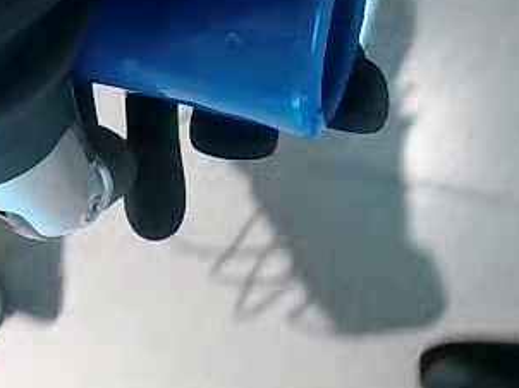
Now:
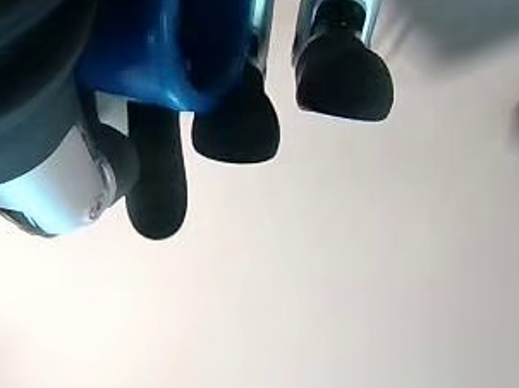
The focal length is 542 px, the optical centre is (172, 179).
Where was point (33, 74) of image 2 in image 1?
on the gripper
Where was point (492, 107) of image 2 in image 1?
[392, 365]
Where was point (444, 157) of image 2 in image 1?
out of view
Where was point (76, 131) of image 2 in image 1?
on the gripper
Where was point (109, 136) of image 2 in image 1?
on the gripper
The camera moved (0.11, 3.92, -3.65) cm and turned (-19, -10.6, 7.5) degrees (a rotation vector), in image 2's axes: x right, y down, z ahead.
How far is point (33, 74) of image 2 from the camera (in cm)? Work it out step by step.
In image 1: it moves with the camera, so can't triangulate
Depth by eye: about 6.4 cm
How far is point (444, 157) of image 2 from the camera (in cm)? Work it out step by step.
In image 1: out of view, so can't triangulate
Depth by eye: about 54.1 cm
